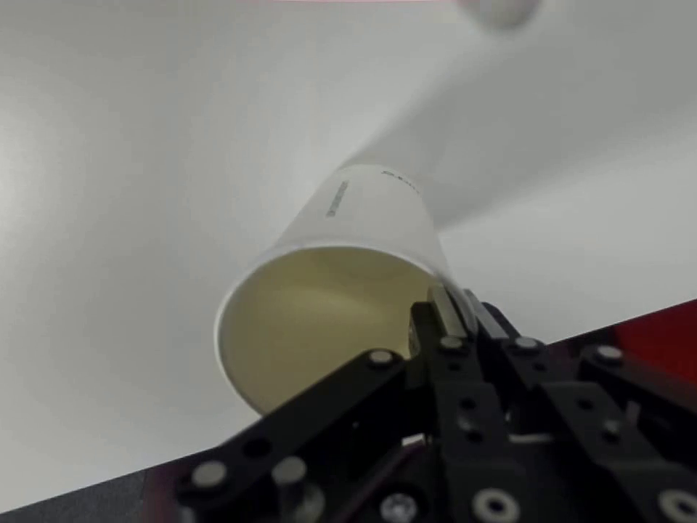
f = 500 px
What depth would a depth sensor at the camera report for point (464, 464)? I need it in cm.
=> 7.7
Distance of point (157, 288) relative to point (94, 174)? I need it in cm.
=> 6.7
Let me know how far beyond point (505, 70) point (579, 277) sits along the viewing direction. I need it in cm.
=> 6.2
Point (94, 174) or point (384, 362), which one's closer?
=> point (384, 362)
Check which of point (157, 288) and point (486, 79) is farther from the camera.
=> point (157, 288)
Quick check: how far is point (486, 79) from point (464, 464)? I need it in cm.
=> 15.8
